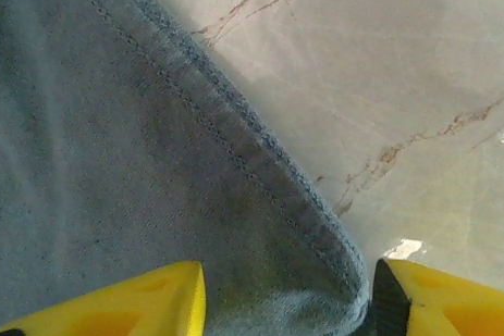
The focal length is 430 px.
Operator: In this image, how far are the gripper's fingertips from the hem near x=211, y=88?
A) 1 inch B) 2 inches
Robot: B) 2 inches
